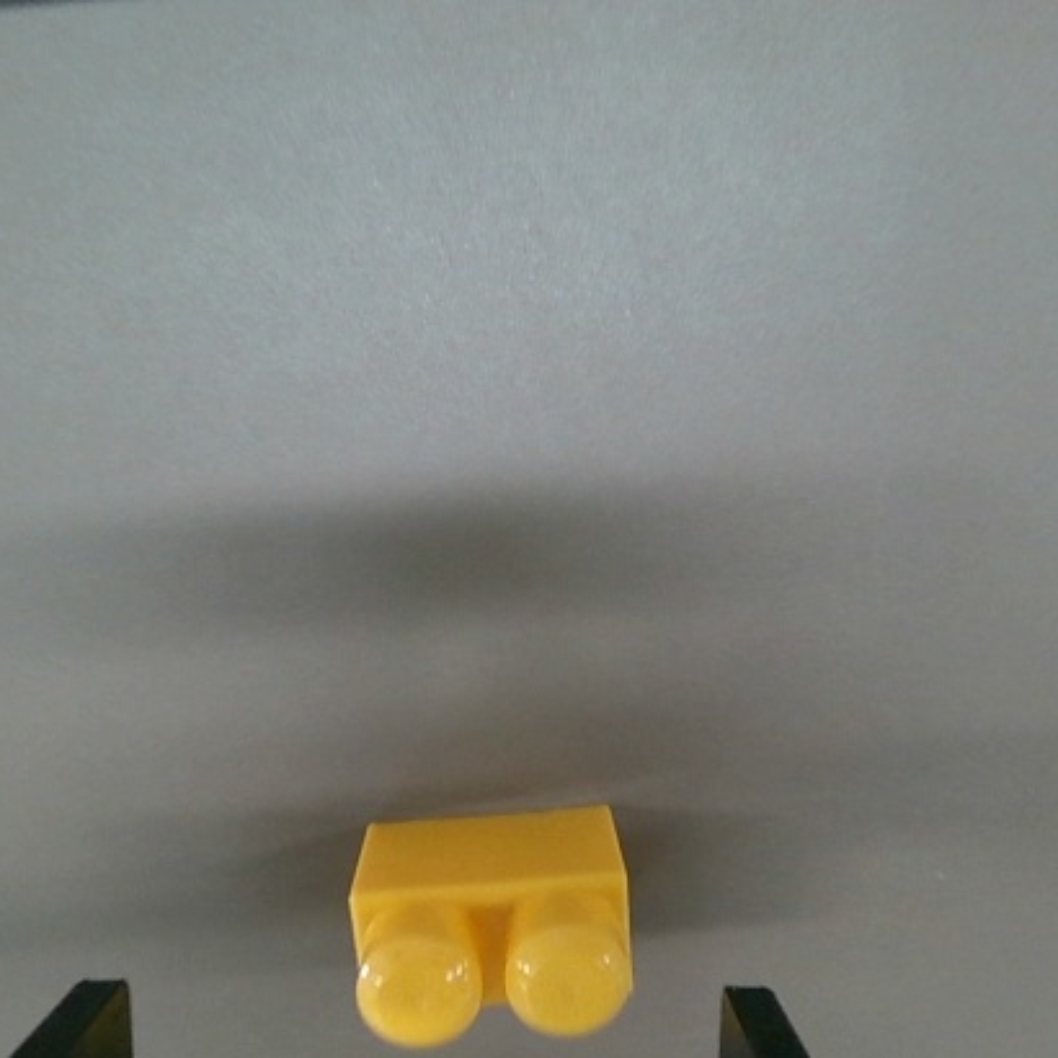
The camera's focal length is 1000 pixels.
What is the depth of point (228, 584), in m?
0.240
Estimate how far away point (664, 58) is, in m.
0.214
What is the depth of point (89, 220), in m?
0.220
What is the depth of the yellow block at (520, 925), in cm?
22.0
